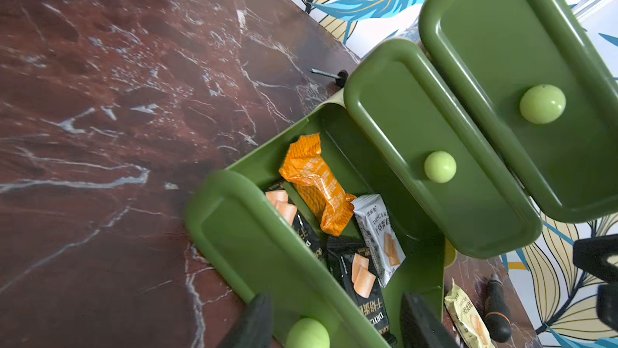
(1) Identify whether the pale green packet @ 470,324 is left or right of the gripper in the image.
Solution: Right, I think.
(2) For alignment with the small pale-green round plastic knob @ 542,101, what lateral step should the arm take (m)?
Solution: Something like 0.132 m right.
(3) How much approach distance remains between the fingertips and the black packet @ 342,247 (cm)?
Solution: It's 10.2 cm.
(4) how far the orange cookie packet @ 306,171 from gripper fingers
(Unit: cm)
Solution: 13.9 cm from the fingertips.
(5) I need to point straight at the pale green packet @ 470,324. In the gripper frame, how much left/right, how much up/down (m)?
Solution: Go 0.167 m right and 0.232 m down.
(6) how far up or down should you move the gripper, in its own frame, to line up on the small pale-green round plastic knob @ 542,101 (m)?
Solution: Move the gripper 0.041 m up.
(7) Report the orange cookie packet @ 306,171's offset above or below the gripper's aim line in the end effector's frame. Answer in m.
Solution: Go 0.026 m down.
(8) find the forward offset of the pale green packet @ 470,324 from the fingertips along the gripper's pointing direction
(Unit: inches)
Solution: Around 5.4 in forward.
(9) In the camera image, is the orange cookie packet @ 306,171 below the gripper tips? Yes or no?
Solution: No.
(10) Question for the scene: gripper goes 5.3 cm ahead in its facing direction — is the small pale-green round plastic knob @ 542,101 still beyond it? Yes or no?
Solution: yes
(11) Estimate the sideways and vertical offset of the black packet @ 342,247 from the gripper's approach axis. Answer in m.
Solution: Move the gripper 0.006 m right and 0.077 m down.
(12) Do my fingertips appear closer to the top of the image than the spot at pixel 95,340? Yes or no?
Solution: Yes.
